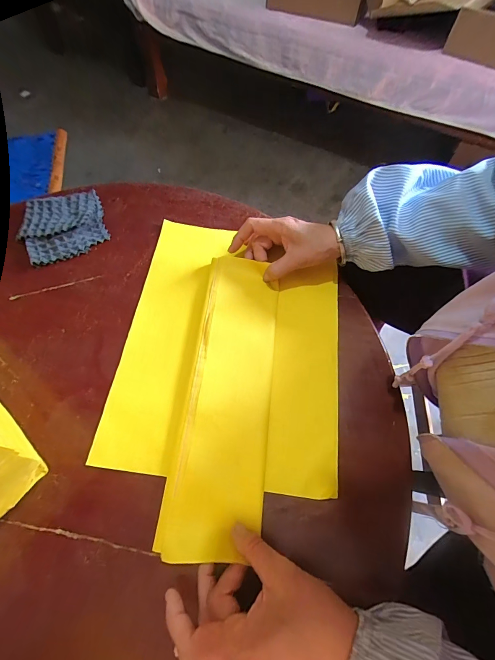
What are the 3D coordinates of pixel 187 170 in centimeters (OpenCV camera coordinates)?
(-28.0, -74.1, 139.4)

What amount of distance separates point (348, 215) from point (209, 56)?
122.4 cm

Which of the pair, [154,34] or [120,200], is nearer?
[120,200]

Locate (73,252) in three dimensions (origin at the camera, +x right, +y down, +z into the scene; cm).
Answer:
(-26.3, -11.7, 45.2)

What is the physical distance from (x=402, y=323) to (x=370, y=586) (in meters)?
0.374

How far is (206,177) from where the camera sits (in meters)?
1.434

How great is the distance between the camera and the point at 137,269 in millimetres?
443

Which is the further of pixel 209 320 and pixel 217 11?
pixel 217 11

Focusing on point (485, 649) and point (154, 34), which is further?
point (154, 34)

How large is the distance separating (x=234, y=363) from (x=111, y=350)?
16.1 cm

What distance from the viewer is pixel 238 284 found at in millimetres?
415

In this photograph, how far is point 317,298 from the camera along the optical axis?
430 mm

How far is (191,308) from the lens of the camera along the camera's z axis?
0.408 metres

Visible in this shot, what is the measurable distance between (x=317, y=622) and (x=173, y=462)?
18.3 centimetres

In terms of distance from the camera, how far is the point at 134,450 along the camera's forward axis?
1.095 feet

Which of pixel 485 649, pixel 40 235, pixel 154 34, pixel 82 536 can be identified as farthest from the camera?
pixel 154 34

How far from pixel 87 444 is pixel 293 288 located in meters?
0.324

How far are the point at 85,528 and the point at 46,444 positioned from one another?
0.102 m

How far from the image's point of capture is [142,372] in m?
0.368

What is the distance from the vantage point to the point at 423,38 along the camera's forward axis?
96.5cm

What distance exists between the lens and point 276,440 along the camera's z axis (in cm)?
33.5

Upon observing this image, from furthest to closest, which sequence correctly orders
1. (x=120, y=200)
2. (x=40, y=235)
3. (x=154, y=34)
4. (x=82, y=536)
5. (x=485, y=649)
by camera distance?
1. (x=154, y=34)
2. (x=120, y=200)
3. (x=40, y=235)
4. (x=485, y=649)
5. (x=82, y=536)

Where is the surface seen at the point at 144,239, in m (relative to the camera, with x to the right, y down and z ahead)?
(-0.161, -0.143, 0.470)
